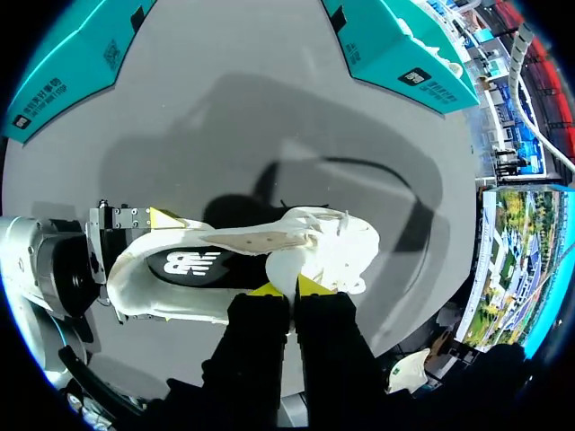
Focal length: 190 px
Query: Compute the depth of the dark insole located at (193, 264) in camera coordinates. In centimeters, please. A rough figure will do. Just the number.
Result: 17
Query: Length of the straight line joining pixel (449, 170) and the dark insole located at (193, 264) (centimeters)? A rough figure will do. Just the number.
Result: 59
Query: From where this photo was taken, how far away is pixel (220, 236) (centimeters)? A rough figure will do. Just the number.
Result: 15
